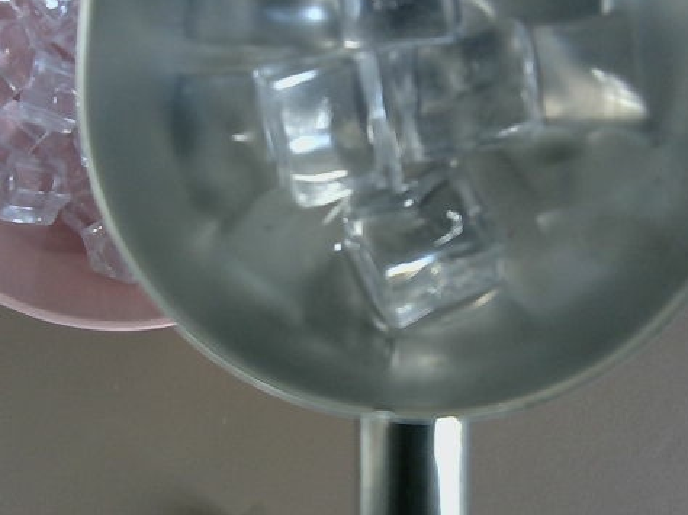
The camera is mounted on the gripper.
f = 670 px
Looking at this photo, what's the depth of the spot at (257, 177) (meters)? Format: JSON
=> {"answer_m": 0.116}
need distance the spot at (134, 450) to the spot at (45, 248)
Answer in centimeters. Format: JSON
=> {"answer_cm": 11.5}
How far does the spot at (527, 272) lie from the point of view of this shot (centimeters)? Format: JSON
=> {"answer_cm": 11.0}
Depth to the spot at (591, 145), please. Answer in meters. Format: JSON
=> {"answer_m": 0.115}
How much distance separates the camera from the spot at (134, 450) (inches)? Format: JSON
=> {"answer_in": 12.7}
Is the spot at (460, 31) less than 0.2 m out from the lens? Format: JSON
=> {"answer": true}
